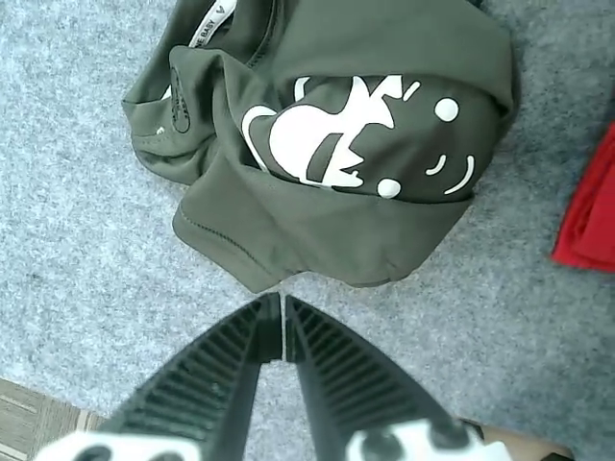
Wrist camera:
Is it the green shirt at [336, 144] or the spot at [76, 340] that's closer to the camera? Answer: Of the green shirt at [336, 144] and the spot at [76, 340], nearest the camera position is the green shirt at [336, 144].
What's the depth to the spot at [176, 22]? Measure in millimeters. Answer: In this image, the depth of the spot at [176, 22] is roughly 220mm.
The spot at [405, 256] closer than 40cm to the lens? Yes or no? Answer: Yes.
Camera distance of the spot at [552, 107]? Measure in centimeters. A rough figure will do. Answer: The depth of the spot at [552, 107] is 22cm.
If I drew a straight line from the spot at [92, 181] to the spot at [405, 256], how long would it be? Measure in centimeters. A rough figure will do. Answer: The straight-line distance between the spot at [92, 181] and the spot at [405, 256] is 19cm.
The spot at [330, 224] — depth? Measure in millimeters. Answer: The estimated depth of the spot at [330, 224] from the camera is 208mm.
